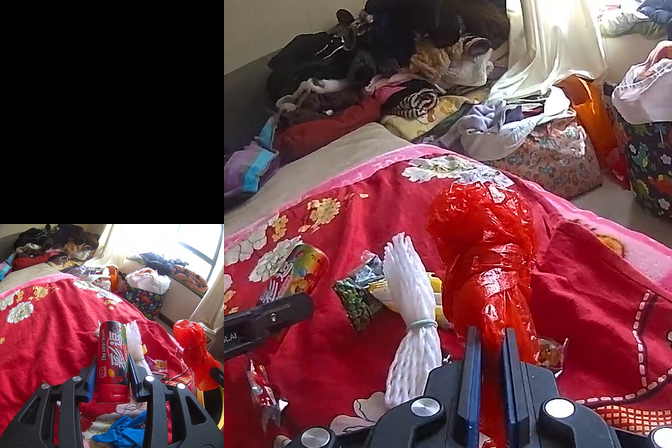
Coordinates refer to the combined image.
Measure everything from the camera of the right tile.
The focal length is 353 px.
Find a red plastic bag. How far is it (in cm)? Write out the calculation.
Pixel: (486, 265)
Edges: (445, 273), (531, 272)
Apparent size = √((531 - 445)² + (273 - 272)²) = 86 px
Physical size ≈ 3.9 cm
Distance from the camera = focal length · physical size / apparent size = 353 · 3.9 / 86 = 16.0 cm
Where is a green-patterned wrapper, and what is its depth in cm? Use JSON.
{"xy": [357, 293], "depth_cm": 29.7}
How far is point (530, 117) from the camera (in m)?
1.32
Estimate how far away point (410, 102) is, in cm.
154.5
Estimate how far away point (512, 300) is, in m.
0.14
